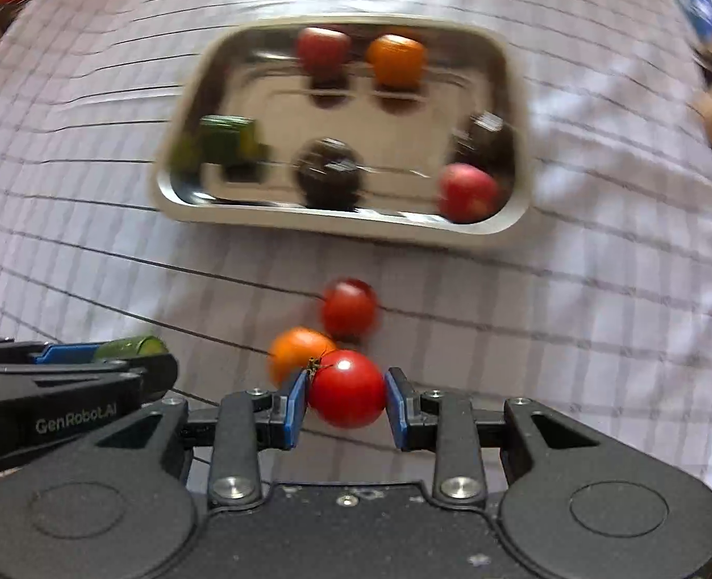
Is the spot at pixel column 342, row 282 at less than 9 cm from the camera?
no
Camera-wise, the spot at pixel column 562, row 89 or the spot at pixel column 201, row 437, which is closer?
the spot at pixel column 201, row 437
the depth at the spot at pixel column 562, row 247?
23.3 cm
Are the camera and the spot at pixel column 455, row 342 separated by more than 40 cm?
no
What is the distance between the spot at pixel column 411, row 202 and the spot at pixel column 192, row 322, measured point to point?
16.8 cm
Checking: how far is the spot at pixel column 192, row 322 from my camera right now?
24.5 cm
